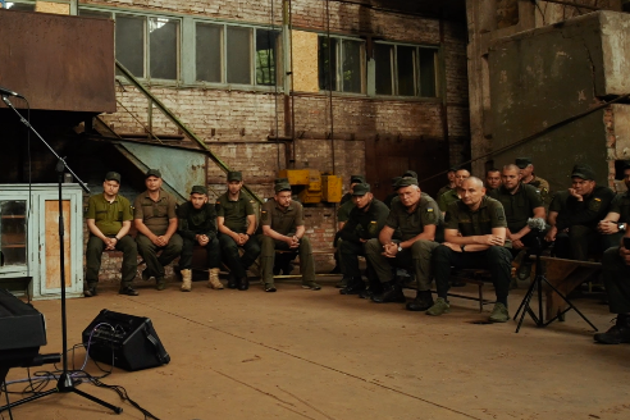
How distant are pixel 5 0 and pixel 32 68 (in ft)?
9.22

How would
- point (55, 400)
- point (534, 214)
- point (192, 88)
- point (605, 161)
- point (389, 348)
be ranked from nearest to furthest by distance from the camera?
point (55, 400)
point (389, 348)
point (534, 214)
point (605, 161)
point (192, 88)

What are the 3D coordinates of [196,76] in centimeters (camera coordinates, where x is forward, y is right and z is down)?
(1172, -214, -241)

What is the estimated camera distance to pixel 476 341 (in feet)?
17.5

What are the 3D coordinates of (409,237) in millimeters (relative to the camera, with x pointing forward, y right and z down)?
(7398, 990, 289)

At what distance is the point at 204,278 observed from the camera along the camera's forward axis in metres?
9.81

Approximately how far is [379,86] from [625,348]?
30.9ft

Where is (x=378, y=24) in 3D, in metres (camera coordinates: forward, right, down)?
(13.79, 1.27, -3.82)

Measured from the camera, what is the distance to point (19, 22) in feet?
26.1

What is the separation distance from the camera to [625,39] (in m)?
9.09

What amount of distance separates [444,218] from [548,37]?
393 centimetres

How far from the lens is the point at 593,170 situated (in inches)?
354

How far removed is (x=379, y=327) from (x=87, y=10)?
7.80 metres

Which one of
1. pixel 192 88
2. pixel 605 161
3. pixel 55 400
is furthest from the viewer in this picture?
pixel 192 88

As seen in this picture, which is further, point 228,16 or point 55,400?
point 228,16

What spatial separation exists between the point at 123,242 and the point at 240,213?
1.66 metres

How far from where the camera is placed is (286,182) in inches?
350

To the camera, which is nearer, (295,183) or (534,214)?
(534,214)

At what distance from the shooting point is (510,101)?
10087 mm

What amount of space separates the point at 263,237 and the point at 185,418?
5263mm

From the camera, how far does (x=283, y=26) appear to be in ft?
41.5

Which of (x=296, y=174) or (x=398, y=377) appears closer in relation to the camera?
(x=398, y=377)

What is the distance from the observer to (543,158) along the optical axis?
31.6 feet
